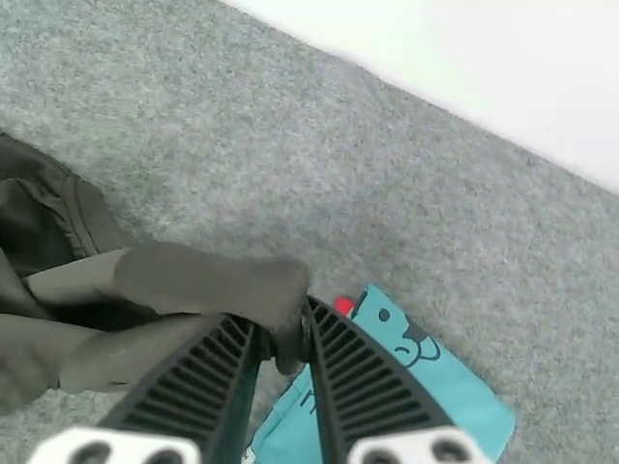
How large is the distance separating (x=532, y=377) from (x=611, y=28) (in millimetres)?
277

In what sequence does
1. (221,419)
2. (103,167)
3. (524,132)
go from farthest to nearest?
(524,132) → (103,167) → (221,419)

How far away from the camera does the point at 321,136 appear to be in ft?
1.192

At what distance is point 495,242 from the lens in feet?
1.295

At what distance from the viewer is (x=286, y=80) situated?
14.35 inches

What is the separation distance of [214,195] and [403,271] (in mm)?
163

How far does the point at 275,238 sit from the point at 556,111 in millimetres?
272

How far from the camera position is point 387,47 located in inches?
14.64

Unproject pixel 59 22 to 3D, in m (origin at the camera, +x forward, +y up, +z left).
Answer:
(0.319, 0.150, 0.179)

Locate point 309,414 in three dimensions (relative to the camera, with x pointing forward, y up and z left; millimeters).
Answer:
(285, -120, -3)

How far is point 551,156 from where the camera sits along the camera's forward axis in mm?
436

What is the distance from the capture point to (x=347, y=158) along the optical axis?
0.366 meters

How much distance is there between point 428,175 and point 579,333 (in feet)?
0.664

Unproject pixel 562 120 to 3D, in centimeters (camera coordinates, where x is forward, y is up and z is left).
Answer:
(39.4, 9.7, -22.9)

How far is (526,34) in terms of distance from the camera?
32.5cm

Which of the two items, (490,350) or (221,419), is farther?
(490,350)

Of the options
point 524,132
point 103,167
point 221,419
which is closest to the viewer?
point 221,419

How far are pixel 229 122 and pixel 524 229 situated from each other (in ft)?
0.929

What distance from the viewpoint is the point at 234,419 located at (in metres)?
0.093

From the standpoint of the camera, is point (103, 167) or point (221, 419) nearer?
point (221, 419)

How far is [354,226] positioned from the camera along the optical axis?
0.355m

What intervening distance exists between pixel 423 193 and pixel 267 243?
14.6 cm
